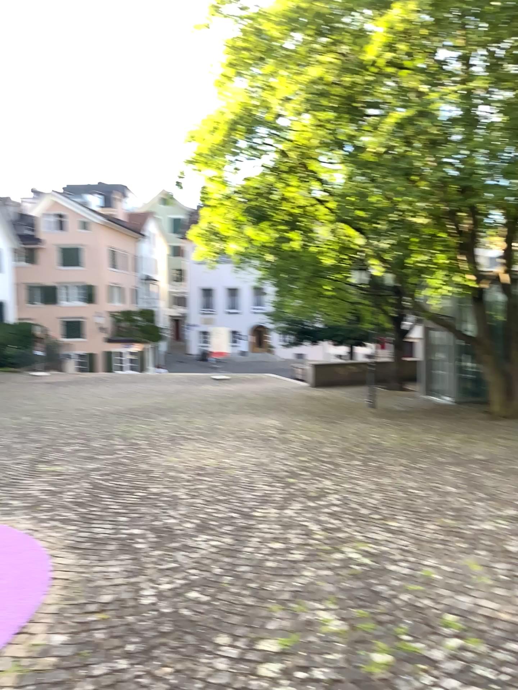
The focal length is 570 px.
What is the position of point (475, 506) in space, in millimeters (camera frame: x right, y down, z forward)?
(1674, 1307, 4422)

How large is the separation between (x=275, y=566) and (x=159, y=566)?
2.29 ft

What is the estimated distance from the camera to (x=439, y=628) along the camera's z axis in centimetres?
256

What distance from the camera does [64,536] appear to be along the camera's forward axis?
406 cm

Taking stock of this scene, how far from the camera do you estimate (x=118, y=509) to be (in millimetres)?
4727

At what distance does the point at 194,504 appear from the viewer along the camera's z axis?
4.76 metres

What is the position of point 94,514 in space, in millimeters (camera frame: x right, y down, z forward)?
(-1311, 1424, 4598)

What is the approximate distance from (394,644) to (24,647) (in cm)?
162

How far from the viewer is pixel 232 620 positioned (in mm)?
2699

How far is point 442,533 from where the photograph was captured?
381 cm

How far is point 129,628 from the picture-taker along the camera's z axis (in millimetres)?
2674

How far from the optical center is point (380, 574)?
3.17m

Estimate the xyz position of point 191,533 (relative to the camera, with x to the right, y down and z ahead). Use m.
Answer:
(-0.46, 1.37, 4.00)

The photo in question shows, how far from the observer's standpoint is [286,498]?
480 cm
